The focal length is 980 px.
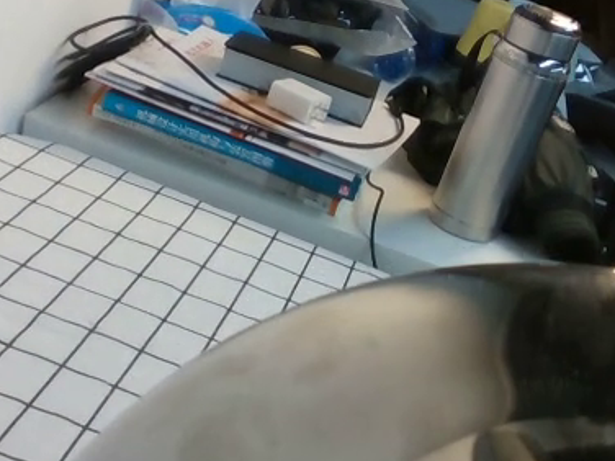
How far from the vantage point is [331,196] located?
1.06 m

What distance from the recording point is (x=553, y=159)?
120.3 centimetres

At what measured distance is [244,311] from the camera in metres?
0.86

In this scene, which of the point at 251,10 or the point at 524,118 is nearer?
the point at 524,118

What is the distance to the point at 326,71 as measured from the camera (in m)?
1.26

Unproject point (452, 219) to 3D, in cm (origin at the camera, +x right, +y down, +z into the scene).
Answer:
(16.6, -1.2, 113.6)

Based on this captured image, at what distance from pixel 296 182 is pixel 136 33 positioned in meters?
0.31

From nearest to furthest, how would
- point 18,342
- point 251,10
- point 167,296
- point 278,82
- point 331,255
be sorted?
point 18,342
point 167,296
point 331,255
point 278,82
point 251,10

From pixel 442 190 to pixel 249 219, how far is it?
24.4 centimetres

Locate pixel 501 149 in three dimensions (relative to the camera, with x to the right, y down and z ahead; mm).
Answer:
(214, -89, 1096)

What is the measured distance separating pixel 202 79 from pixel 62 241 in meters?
0.36

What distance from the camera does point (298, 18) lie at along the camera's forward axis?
5.121 feet

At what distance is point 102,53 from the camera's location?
3.748ft

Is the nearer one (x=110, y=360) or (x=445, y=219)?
(x=110, y=360)

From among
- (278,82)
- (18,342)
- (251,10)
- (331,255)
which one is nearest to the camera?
(18,342)

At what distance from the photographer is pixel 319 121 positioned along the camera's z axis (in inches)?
47.81

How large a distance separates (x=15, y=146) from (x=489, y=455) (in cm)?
97.8

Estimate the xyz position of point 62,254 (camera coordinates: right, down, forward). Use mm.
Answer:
(-213, 21, 860)

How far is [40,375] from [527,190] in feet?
2.22

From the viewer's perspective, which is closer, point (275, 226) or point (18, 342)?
point (18, 342)

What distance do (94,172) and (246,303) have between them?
252 mm

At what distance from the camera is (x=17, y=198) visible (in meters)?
0.93

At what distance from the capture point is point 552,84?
1.07m
